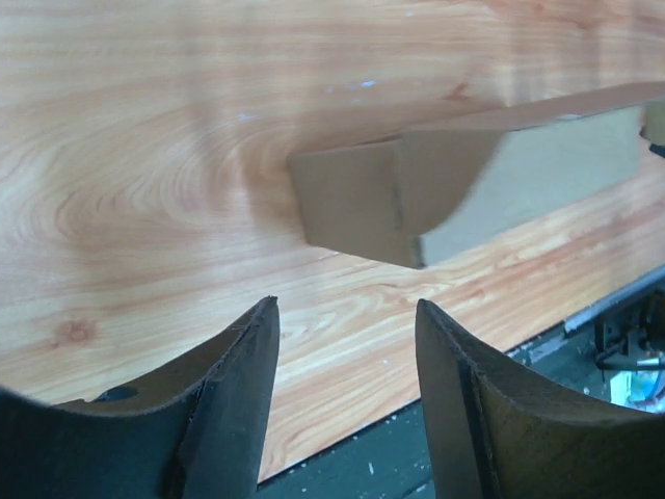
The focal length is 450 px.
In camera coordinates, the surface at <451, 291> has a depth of 318 mm.
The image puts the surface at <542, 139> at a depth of 197 mm.
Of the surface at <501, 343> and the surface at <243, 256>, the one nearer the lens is the surface at <243, 256>.
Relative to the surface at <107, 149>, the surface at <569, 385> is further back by 209 mm.
